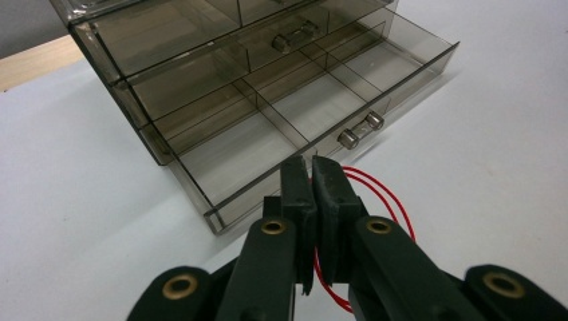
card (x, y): not found
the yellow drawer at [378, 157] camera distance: yellow drawer not visible
